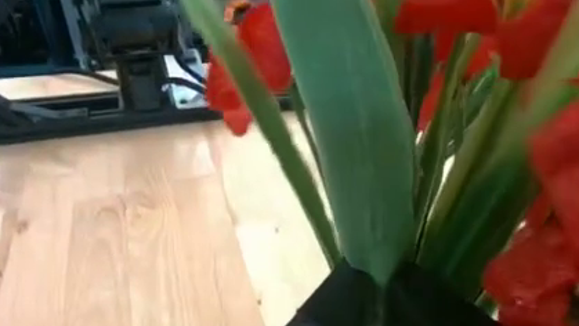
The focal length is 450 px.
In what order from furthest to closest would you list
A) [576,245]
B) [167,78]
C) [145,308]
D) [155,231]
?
[167,78]
[155,231]
[145,308]
[576,245]

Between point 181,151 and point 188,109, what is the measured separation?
0.070 meters

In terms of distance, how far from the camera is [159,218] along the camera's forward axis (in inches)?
17.23

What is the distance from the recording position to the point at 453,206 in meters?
0.093

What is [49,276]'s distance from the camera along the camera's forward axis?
37.9 centimetres

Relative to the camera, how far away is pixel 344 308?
73 mm

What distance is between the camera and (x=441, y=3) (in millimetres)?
86

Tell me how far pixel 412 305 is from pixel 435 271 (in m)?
0.021

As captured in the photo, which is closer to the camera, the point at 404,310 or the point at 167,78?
the point at 404,310

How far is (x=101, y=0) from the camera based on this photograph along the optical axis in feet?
1.604

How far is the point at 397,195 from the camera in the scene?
0.091m

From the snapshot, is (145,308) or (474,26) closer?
(474,26)

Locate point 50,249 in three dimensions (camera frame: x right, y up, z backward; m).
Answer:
(-0.205, -0.076, -0.404)

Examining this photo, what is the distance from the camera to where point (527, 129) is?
0.278 feet

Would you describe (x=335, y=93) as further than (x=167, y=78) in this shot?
No

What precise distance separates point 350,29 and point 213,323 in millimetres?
301

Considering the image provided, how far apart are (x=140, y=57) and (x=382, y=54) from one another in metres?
0.501

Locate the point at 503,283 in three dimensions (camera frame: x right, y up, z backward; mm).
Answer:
(43, -24, -85)

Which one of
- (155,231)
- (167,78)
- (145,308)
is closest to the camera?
(145,308)

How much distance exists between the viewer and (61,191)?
47.2cm

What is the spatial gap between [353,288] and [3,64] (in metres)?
2.851

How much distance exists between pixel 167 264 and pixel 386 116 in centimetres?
34.0

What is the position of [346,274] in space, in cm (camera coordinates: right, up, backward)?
(1.2, -2.3, -9.0)
